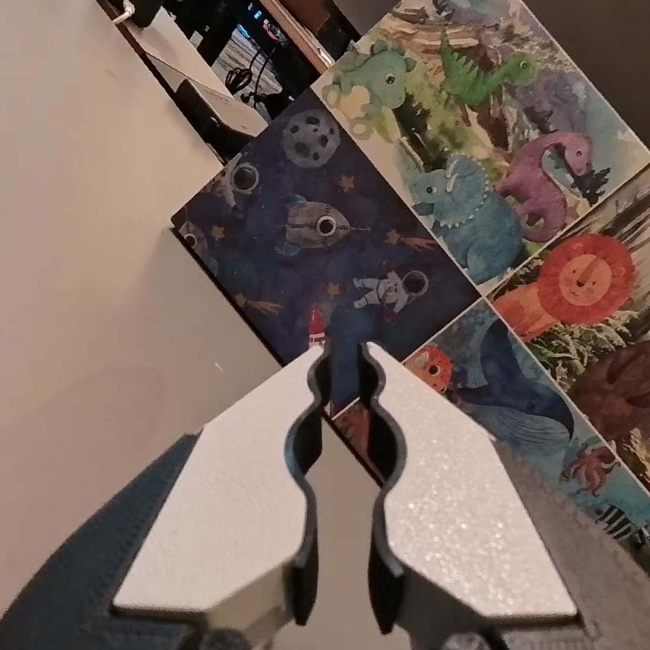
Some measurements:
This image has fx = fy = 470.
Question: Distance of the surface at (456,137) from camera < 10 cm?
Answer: No

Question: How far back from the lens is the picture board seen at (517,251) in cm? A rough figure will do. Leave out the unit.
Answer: 26

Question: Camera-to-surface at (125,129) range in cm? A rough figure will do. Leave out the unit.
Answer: 34

